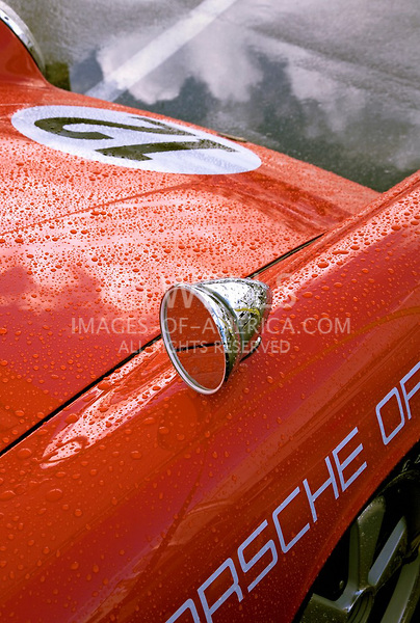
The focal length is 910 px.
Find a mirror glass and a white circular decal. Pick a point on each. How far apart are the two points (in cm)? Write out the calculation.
Mirror glass: pixel (193, 340), depth ≈ 85.6 cm
White circular decal: pixel (132, 141), depth ≈ 142.0 cm
Difference in the image plane ≈ 30.9 cm
Depth difference = 142.0 − 85.6 = 56.4 cm
Total distance = √(difference in the image plane² + depth difference²) = √(30.9² + 56.4²) = 64.3 cm
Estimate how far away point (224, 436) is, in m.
0.867
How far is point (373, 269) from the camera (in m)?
1.035
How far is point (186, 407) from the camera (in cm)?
87.6
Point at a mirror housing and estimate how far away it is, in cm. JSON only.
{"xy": [212, 327], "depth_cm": 83.3}
